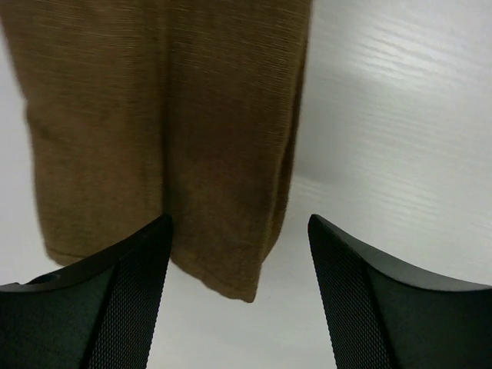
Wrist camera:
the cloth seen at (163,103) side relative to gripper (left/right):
left
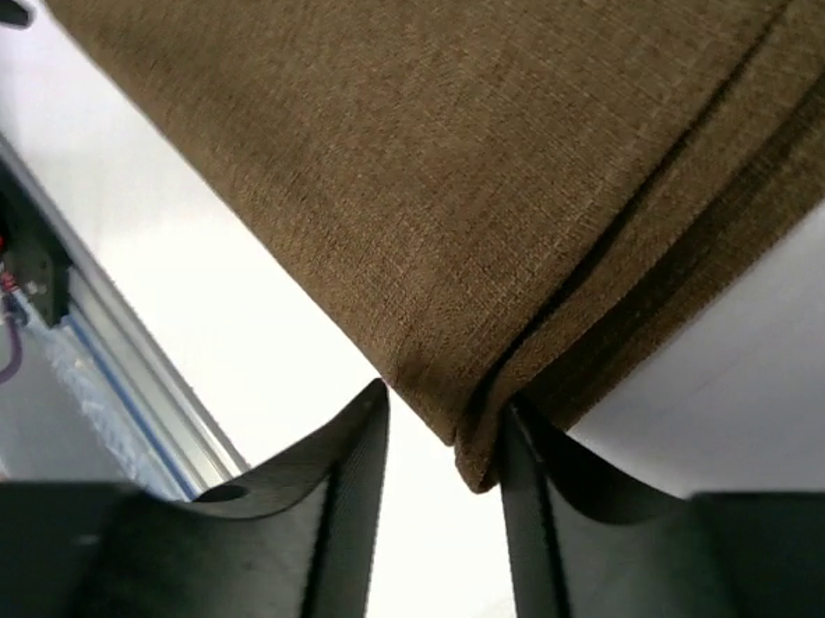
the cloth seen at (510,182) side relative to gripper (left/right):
right
